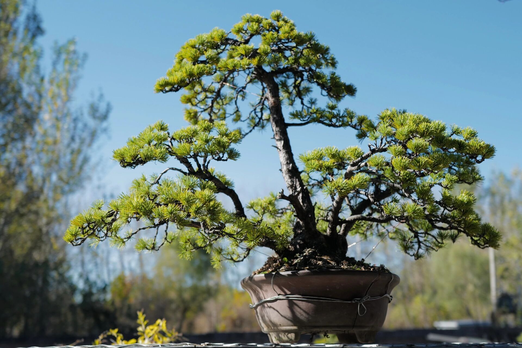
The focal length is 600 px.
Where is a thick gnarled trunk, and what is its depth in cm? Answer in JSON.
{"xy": [292, 177], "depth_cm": 170.4}
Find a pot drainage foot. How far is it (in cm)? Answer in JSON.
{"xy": [357, 337], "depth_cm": 151.6}
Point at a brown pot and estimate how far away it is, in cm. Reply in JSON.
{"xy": [321, 312], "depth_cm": 146.0}
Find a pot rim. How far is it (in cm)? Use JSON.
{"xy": [318, 273], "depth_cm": 144.1}
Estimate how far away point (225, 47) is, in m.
1.86
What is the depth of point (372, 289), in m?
1.50
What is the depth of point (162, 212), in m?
1.37
